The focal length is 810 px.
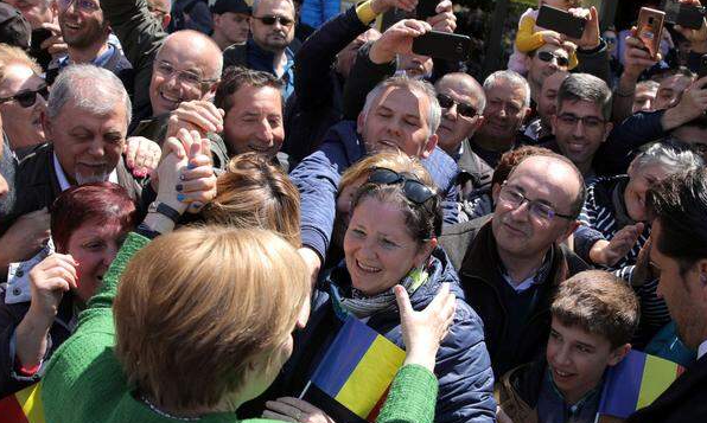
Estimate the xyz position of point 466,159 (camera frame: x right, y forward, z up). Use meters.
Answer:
(0.59, 4.23, 0.27)

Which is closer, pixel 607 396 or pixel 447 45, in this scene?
pixel 607 396

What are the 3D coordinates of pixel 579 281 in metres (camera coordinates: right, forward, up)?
(0.80, 2.87, -0.25)

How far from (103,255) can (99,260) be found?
21mm

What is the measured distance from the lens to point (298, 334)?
2.36m

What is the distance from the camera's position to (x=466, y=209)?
3857 millimetres

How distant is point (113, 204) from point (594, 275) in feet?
5.53

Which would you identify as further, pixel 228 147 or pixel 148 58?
pixel 148 58

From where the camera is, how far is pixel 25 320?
215 centimetres

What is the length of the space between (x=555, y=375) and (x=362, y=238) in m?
0.88

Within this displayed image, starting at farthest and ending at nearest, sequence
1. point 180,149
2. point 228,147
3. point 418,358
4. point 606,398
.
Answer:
point 228,147 > point 606,398 > point 180,149 > point 418,358

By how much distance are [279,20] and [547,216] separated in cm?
269

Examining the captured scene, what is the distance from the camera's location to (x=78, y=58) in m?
4.56

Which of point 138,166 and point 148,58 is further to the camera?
point 148,58

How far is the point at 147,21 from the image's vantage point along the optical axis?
14.3 ft

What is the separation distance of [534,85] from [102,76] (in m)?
3.19

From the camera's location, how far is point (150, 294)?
149 centimetres

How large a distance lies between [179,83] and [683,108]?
2569mm

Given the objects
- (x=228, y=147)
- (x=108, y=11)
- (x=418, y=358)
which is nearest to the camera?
(x=418, y=358)

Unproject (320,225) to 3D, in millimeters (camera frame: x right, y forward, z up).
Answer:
(-111, 2747, -49)

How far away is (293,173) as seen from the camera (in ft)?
10.4

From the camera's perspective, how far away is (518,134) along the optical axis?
16.1 ft

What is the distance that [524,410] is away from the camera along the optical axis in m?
2.74
